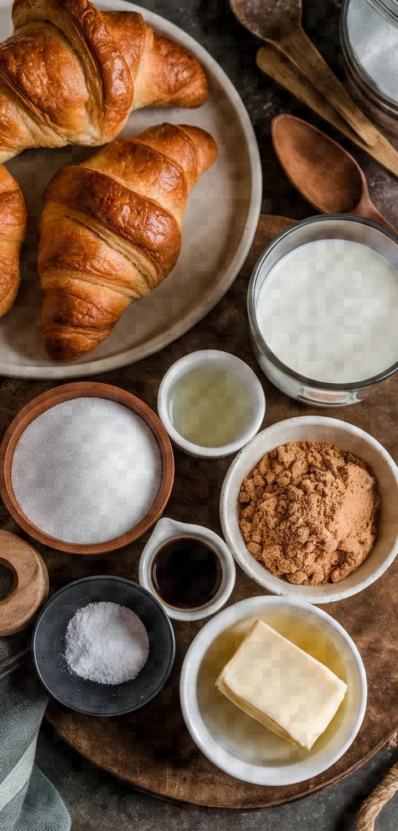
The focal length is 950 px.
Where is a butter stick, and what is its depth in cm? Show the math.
Position in the image: (282, 686)
Edge pixels: (237, 650), (329, 723)
Span in pixels = sqrt((329 - 237)^2 + (723 - 650)^2) = 117 px
Physical span: about 6.1 cm
Depth = focal length * physical span / span in pixels = 950 * 6.1 / 117 = 49.5 cm
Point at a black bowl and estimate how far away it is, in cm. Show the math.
Position in the image: (90, 689)
Edge pixels: (33, 632), (173, 662)
Span in pixels = sqrt((173 - 33)^2 + (662 - 632)^2) = 143 px
Physical span: about 7.8 cm
Depth = focal length * physical span / span in pixels = 950 * 7.8 / 143 = 51.8 cm
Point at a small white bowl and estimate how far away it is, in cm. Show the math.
Position in the image: (241, 729)
Edge pixels: (253, 598), (278, 783)
Span in pixels = sqrt((278 - 253)^2 + (783 - 598)^2) = 187 px
Physical span: about 9.9 cm
Depth = focal length * physical span / span in pixels = 950 * 9.9 / 187 = 50.3 cm
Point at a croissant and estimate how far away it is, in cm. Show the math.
Position in the image: (113, 232)
Edge pixels: (47, 350), (176, 126)
Span in pixels = sqrt((176 - 47)^2 + (350 - 126)^2) = 258 px
Physical span: about 14.6 cm
Depth = focal length * physical span / span in pixels = 950 * 14.6 / 258 = 53.8 cm
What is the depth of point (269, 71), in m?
0.598
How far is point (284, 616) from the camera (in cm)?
50.9
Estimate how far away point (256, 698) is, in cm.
49.1
